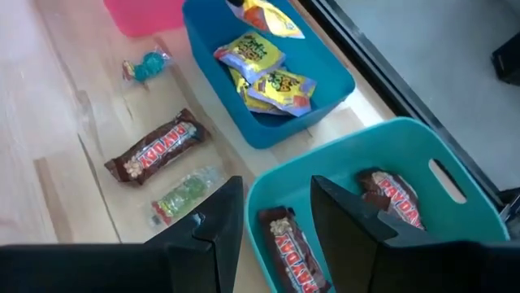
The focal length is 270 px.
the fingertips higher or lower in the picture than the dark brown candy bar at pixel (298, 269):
higher
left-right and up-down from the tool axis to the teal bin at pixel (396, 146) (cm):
13 right, 4 down
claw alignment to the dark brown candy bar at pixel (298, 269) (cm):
2 right, 13 down
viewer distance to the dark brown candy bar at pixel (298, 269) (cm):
23
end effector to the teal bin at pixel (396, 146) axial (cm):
16
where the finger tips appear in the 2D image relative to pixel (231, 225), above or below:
above
